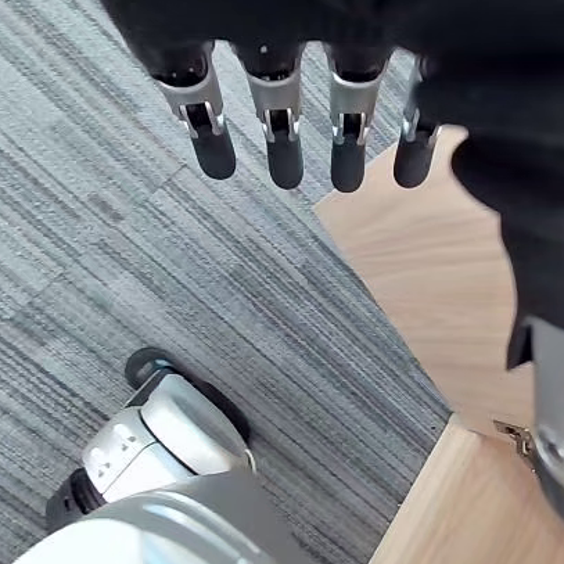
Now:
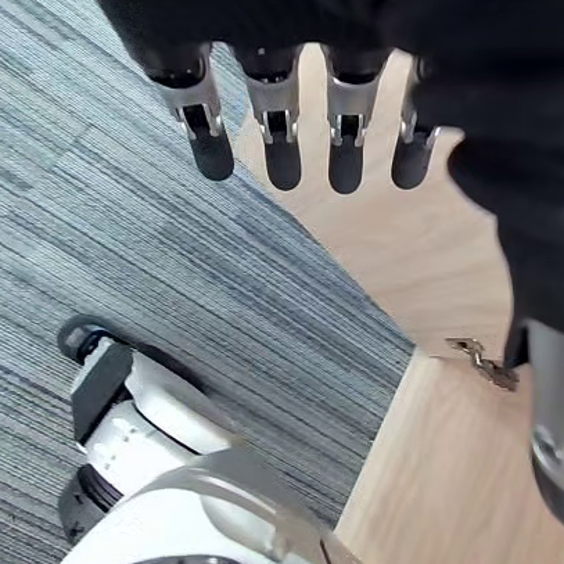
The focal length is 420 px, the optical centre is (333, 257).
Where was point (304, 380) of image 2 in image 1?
[343, 435]
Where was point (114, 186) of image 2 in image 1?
[196, 225]
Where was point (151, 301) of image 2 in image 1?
[213, 340]
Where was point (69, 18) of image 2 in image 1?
hidden
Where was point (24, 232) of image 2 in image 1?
[109, 260]
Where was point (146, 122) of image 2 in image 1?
hidden
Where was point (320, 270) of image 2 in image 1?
[371, 327]
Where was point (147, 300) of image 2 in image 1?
[210, 338]
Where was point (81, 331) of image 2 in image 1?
[151, 365]
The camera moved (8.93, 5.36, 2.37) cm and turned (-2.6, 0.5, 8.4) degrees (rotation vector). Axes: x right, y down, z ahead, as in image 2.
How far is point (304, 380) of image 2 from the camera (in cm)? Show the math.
Same point in image 1: (343, 435)
Lens distortion: small
With the camera's turn undone = (343, 435) rotated by (2.6, -0.5, -8.4) degrees = (363, 410)
Disparity in x = 363 - 304 = 59 px
Pixels from centre = 363 - 333 = 30 px
Depth = (focal length * move right - pixels from centre * move ahead) / disparity = (420 * 8.93 - 30 * 2.37) / 59 = (3750.6 - 71.1) / 59 = 3679.5 / 59 = 62.4 cm
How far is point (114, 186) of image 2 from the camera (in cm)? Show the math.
Same point in image 1: (196, 225)
Lens distortion: small
With the camera's turn undone = (196, 225) rotated by (2.6, -0.5, -8.4) degrees = (187, 227)
Disparity in x = 187 - 114 = 73 px
Pixels from centre = 187 - 333 = -146 px
Depth = (focal length * move right - pixels from centre * move ahead) / disparity = (420 * 8.93 - (-146) * 2.37) / 73 = (3750.6 - (-346.02)) / 73 = 4096.62 / 73 = 56.1 cm
